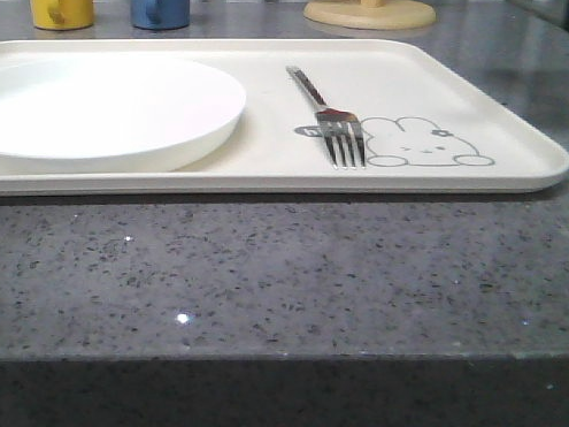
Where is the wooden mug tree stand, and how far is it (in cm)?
(371, 9), 66.5 cm
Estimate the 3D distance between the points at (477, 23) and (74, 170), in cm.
70.5
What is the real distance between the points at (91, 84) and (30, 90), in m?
0.045
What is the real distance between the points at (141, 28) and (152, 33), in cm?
1.4
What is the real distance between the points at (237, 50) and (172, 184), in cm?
26.6
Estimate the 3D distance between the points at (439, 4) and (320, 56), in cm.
43.2
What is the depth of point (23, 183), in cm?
26.4
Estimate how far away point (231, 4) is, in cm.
77.8
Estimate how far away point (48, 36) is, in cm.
60.8
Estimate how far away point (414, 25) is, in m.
0.626
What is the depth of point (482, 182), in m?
0.267
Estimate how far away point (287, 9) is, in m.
0.793
